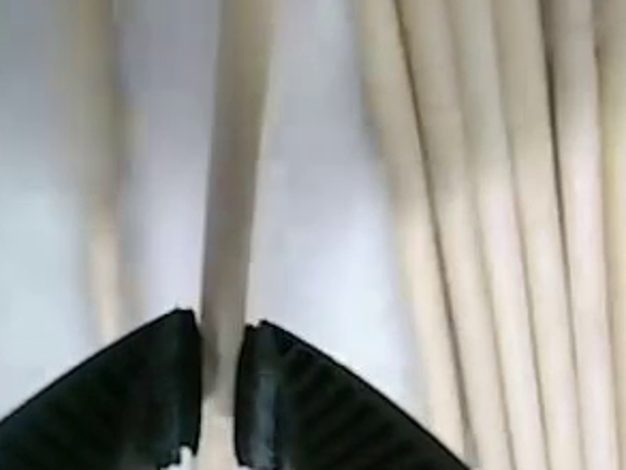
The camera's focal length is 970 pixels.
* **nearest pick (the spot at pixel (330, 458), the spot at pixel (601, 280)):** spot at pixel (330, 458)
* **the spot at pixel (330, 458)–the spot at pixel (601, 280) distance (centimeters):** 6.9
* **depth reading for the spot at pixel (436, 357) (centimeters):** 16.3
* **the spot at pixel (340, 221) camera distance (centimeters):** 15.2
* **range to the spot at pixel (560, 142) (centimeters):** 14.6
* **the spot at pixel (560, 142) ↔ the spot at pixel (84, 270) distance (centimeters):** 7.6
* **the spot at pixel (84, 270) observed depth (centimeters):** 15.3
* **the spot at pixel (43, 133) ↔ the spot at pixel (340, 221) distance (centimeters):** 4.7
